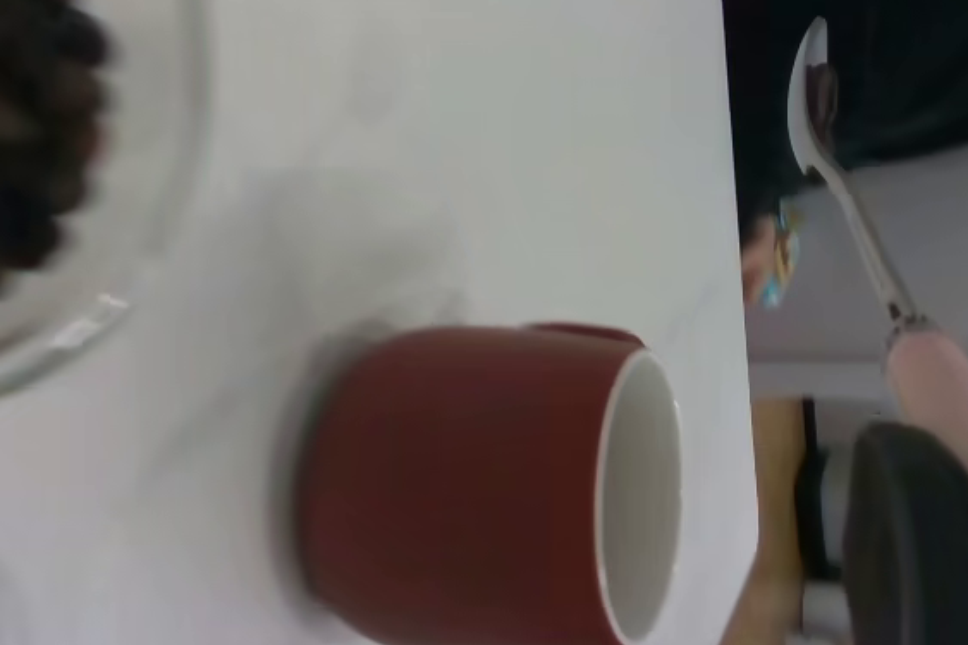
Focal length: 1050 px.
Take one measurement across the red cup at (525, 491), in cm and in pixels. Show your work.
Actual size ≈ 11.8 cm
Edges: (294, 491), (680, 491)
Size in the image = 680 − 294 = 386 px
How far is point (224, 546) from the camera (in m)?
0.26
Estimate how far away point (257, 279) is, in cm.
27.6
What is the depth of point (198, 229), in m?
0.26
